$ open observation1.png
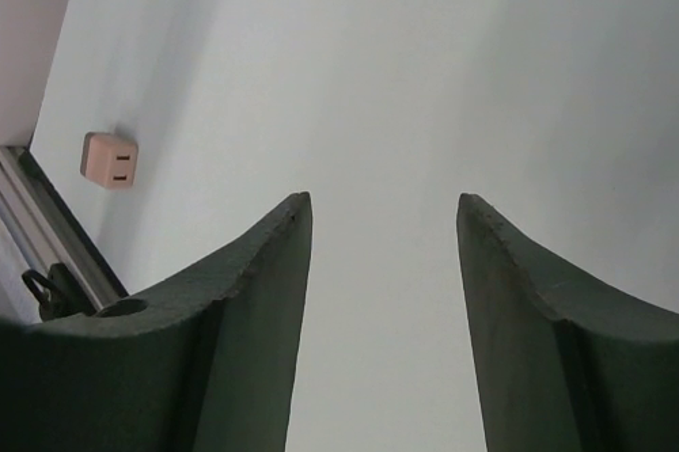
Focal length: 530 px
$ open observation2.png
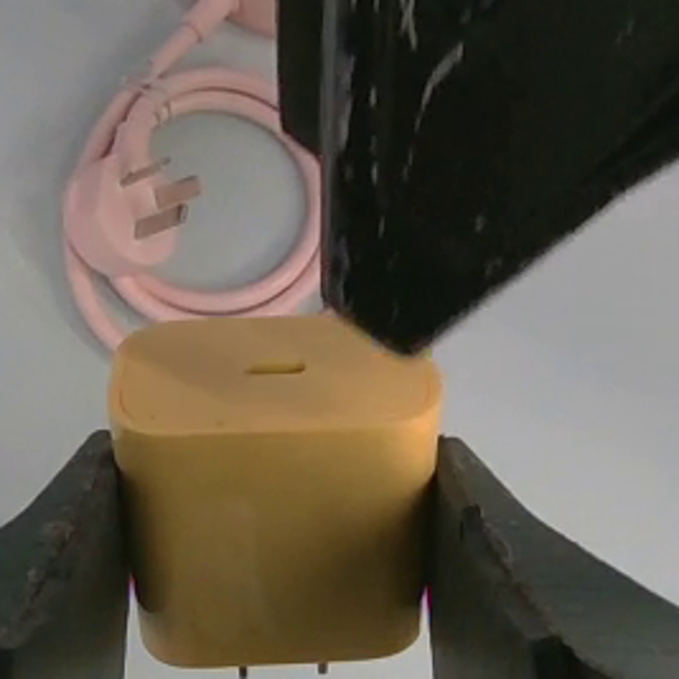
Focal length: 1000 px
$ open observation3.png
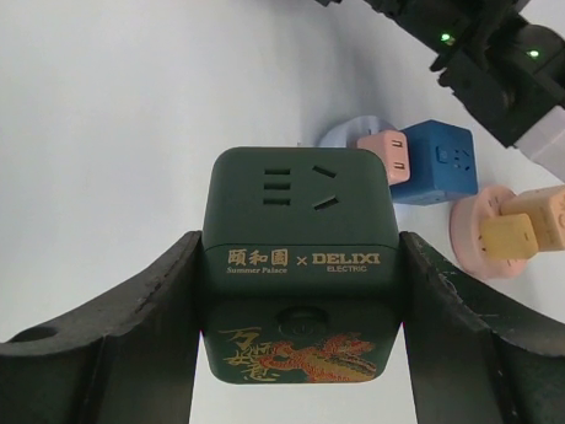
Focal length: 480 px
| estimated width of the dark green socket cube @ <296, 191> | 0.051 m |
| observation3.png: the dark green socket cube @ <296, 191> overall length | 0.072 m |
